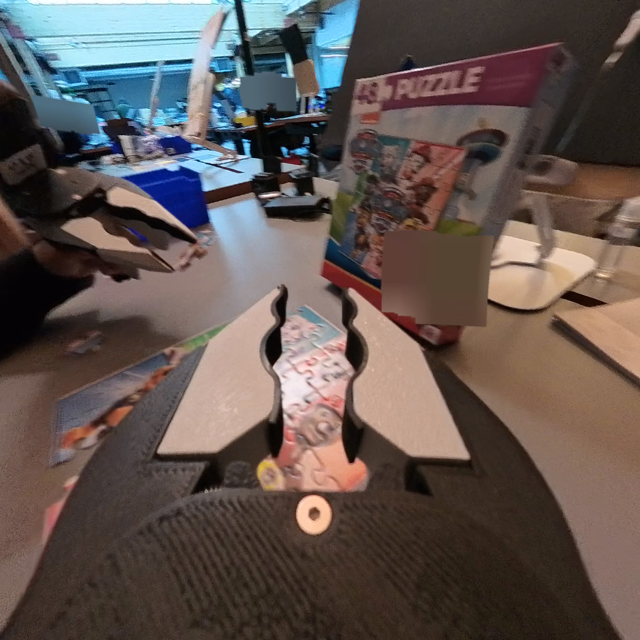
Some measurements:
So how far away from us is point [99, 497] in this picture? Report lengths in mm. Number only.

55

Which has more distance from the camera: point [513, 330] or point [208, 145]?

point [208, 145]

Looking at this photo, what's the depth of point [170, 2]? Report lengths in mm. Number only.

4830

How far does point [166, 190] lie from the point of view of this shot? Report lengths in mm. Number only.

579

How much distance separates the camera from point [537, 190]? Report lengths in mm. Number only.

234

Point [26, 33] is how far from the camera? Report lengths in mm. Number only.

4302

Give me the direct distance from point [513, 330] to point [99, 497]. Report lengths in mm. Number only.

324

